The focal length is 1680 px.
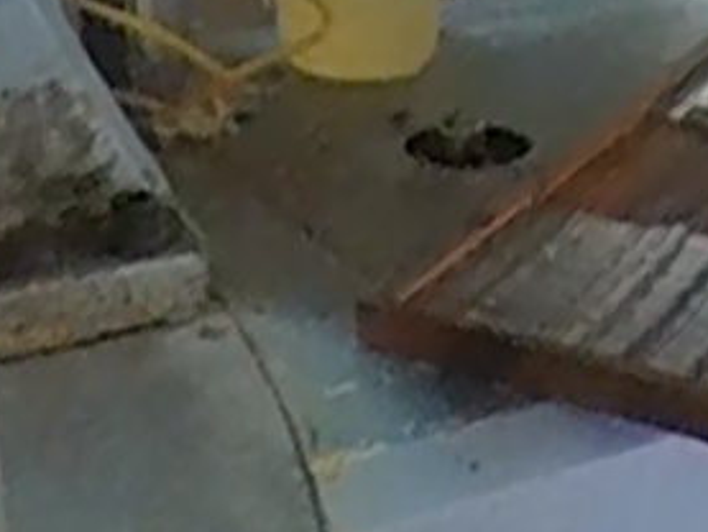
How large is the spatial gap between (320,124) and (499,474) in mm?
301

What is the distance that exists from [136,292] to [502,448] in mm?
146

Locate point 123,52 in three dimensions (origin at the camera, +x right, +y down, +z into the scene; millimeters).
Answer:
(-108, -100, 784)

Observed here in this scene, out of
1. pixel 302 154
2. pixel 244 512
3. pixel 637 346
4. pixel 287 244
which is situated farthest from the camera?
pixel 302 154

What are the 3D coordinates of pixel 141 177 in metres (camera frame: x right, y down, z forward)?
(-0.082, -0.034, 0.645)

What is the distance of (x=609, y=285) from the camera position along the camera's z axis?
0.619 metres

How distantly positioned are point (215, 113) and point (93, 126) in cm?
14.7

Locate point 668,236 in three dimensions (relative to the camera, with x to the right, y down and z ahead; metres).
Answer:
(0.120, -0.012, 0.651)

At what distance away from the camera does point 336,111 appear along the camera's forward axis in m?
0.835

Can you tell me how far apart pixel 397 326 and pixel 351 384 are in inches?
1.36

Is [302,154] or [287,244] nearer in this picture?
[287,244]

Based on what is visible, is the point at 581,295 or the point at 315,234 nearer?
the point at 581,295

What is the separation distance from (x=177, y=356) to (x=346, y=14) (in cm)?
30.8

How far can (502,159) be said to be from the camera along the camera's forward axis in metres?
0.778

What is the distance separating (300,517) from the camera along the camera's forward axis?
1.644 ft

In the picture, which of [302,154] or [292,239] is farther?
[302,154]

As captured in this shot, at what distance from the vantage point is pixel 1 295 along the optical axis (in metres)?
0.590

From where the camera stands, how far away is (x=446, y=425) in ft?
1.804

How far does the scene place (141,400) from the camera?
0.572 meters

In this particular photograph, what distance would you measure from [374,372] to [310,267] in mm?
91

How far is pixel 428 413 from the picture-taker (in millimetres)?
557

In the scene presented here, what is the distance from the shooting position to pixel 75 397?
574 millimetres

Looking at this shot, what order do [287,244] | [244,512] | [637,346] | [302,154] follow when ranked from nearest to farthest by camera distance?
[244,512], [637,346], [287,244], [302,154]
